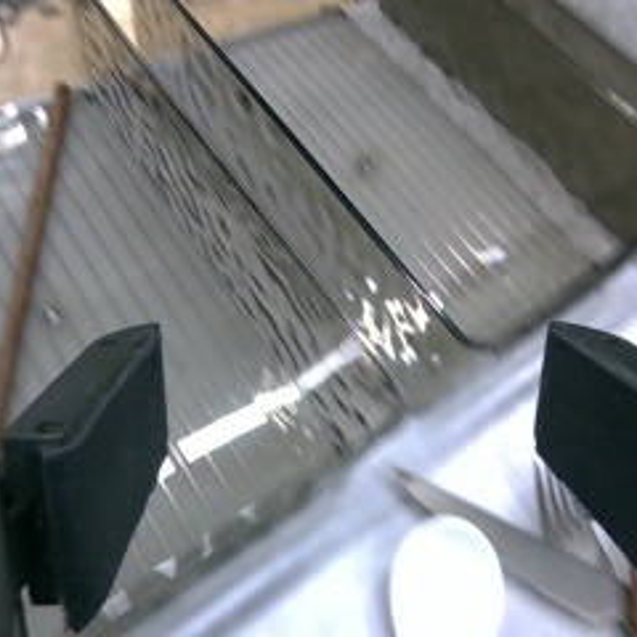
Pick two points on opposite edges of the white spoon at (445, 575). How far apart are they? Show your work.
Real span ≈ 4.3 cm
Endpoints: (388, 575), (502, 575)
Span in the image = 502 − 388 = 114 px
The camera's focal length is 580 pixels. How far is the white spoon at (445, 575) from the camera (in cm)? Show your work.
Depth = focal length × real span ÷ span in the image = 580 × 4.3 ÷ 114 = 21.9 cm
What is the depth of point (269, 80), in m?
0.347
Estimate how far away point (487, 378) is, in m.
0.273
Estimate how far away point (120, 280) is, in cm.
26.7
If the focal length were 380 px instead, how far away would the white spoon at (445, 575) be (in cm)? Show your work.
Depth = focal length × real span ÷ span in the image = 380 × 4.3 ÷ 114 = 14.3 cm
